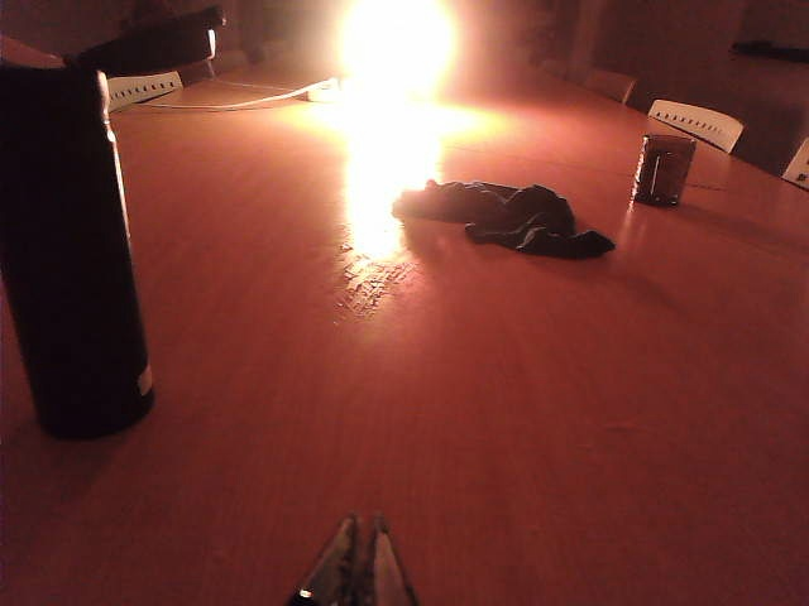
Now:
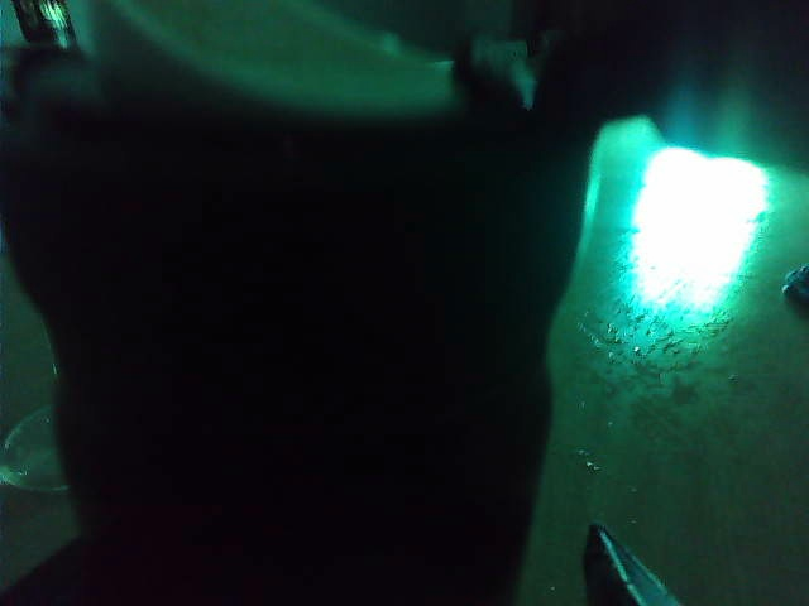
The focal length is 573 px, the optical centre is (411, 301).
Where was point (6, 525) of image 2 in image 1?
out of view
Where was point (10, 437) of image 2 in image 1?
out of view
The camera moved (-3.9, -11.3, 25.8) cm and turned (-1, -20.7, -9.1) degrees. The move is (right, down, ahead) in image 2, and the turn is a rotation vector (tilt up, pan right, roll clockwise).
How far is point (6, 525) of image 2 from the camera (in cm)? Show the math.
In image 1: out of view, so can't triangulate
Depth by eye ≈ 26.3 cm
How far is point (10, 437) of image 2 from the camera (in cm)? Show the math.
In image 1: out of view, so can't triangulate
Depth by eye ≈ 31.7 cm
